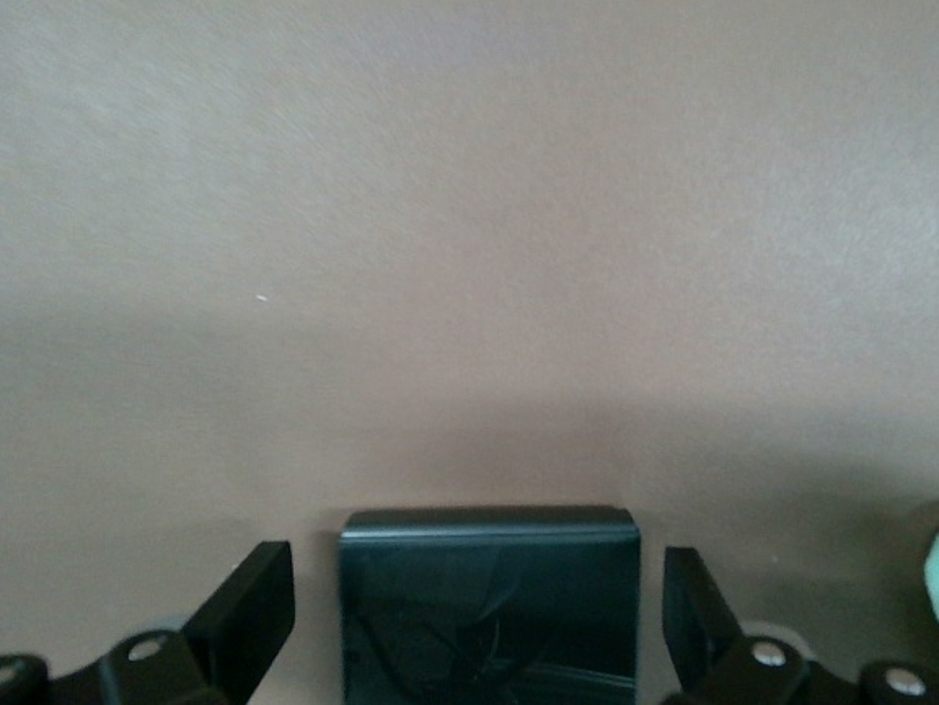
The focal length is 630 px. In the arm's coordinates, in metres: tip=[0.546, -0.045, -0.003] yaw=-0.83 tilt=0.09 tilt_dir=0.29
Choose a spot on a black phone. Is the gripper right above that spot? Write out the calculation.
Black phone: at (488, 617)
Spot straight below the gripper: (484, 562)
Offset right in the image: about 0.000 m
Offset up in the image: about -0.010 m
Image right, in the arm's axes = (cos(yaw), sin(yaw)) = (cos(-0.83), sin(-0.83)) = (0.675, -0.738)
Image up, in the arm's axes = (-sin(yaw), cos(yaw)) = (0.738, 0.675)
Move = offset right * image right + offset up * image up = 0.000 * (0.675, -0.738) + (-0.010) * (0.738, 0.675) = (-0.007, -0.007) m
New position = tip + move = (0.546, -0.045) + (-0.007, -0.007) = (0.539, -0.052) m
Distance to move = sqrt((-0.007)^2 + (-0.007)^2) = 0.010 m
Lined up (within 0.02 m)? 0.010 < 0.02, so yes
